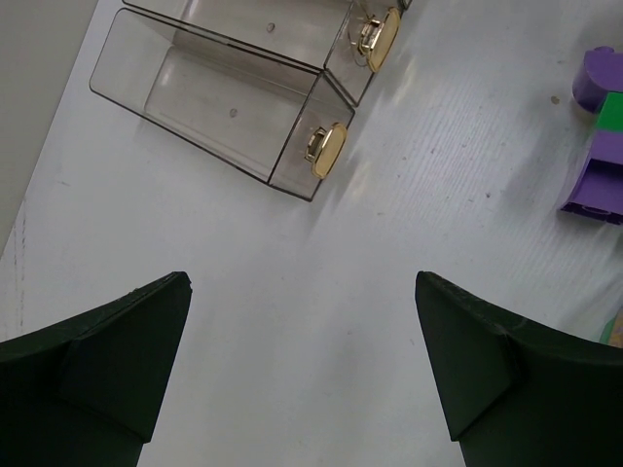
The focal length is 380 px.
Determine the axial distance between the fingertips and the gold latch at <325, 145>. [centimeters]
Close to 12.5 cm.

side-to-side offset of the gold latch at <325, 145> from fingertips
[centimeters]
Looks like 1.4 cm right.

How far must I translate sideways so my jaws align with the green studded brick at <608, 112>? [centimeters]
For the green studded brick at <608, 112>: 15.2 cm right.

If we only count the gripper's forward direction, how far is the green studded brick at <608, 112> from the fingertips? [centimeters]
About 8.4 cm, forward only.

